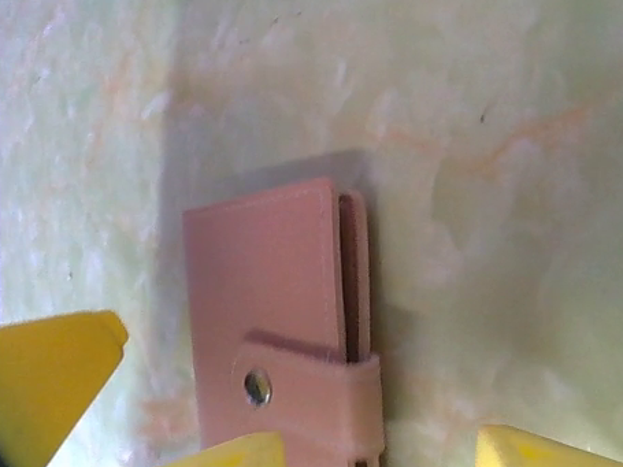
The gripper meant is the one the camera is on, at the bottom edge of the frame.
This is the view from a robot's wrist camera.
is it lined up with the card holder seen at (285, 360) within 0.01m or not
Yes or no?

No.

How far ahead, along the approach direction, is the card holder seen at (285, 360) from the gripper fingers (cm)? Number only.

4.2

